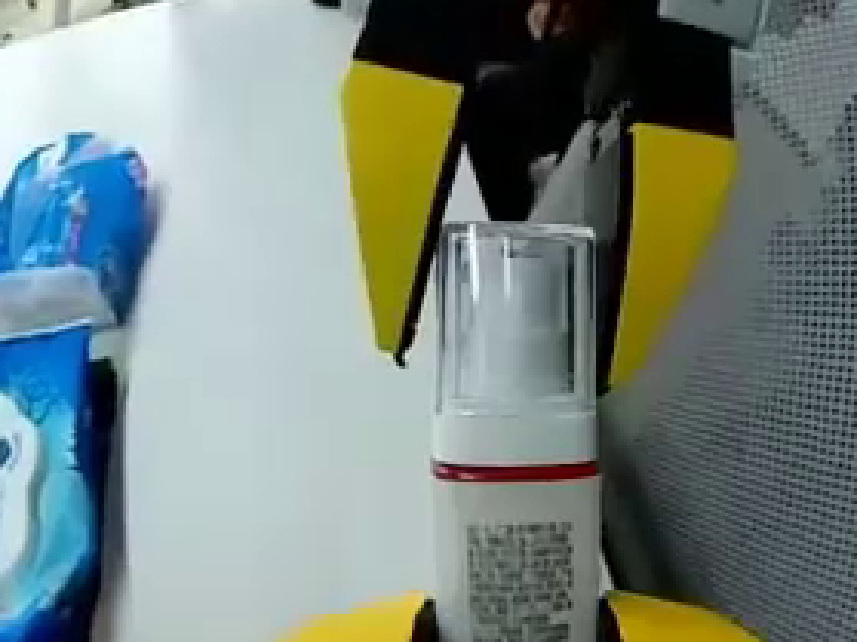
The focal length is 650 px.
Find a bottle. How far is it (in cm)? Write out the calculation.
Pixel: (514, 434)
Opposite edges: (437, 529), (597, 529)
Apparent size = 597 − 437 = 160 px
Physical size ≈ 2.6 cm
Depth = focal length × physical size ÷ apparent size = 650 × 2.6 ÷ 160 = 10.6 cm
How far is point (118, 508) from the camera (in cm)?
25.9
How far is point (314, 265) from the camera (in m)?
0.365
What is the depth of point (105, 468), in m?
0.264
